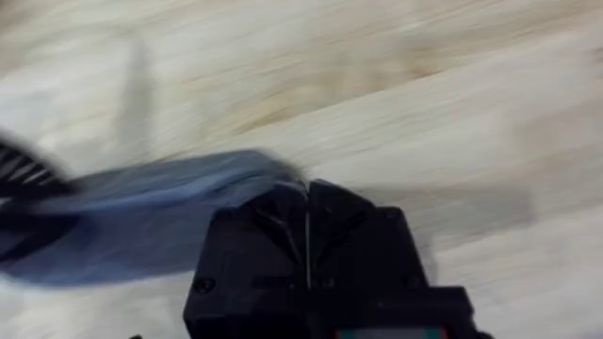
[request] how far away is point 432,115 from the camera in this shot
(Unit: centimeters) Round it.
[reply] 28 cm
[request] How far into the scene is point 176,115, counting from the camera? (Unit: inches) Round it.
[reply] 12 in
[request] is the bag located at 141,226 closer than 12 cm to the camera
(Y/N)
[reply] N
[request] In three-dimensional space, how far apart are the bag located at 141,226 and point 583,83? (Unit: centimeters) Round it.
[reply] 36 cm
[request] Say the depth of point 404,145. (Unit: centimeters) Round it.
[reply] 28 cm
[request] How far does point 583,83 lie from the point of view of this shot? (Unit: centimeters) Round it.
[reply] 27 cm
